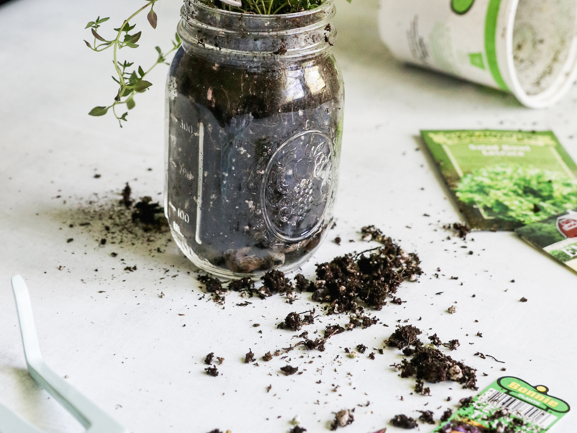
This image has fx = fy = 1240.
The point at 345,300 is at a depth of 23 in.
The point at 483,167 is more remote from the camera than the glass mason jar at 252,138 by 6 in.
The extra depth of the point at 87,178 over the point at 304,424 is 7 in.
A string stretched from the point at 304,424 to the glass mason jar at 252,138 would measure 5 in.
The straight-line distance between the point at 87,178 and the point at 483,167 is 9 in.
